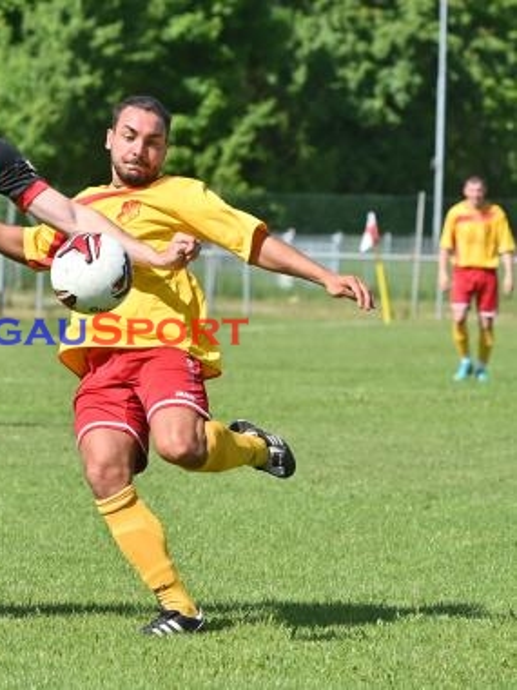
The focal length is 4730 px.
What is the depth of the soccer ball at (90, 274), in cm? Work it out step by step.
Opposite edges: (50, 274), (131, 274)
Actual span ≈ 27.0 cm
Apparent span = 131 - 50 = 81 px
Distance = focal length · actual span / apparent span = 4730 · 27.0 / 81 = 1576.7 cm
